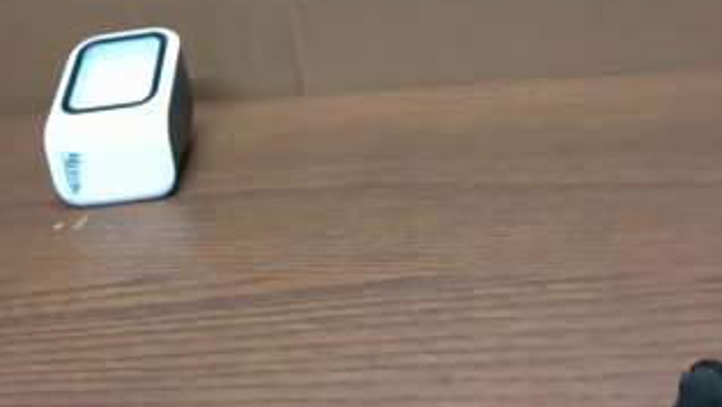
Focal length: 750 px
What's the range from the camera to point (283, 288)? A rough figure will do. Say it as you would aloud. Forty-two centimetres.
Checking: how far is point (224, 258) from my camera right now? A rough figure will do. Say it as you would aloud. Forty-five centimetres.
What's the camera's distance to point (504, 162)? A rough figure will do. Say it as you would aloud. Fifty-one centimetres.
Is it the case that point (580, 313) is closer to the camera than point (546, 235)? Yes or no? Yes.
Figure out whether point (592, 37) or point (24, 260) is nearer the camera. Point (24, 260).
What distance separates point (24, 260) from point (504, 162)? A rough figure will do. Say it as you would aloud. Thirty-two centimetres.
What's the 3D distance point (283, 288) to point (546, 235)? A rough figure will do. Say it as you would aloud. Fifteen centimetres.
